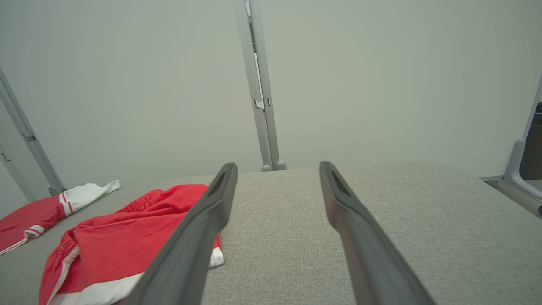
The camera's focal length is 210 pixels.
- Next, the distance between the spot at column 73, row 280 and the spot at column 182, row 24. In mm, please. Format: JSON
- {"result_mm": 681}
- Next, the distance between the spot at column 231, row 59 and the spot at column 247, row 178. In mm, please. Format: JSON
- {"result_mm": 416}
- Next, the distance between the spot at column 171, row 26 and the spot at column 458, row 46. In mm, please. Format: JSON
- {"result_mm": 890}
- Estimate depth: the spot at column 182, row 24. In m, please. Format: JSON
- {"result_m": 0.638}
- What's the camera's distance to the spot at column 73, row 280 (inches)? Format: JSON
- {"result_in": 9.6}
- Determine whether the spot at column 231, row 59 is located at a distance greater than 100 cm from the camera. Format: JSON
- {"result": false}
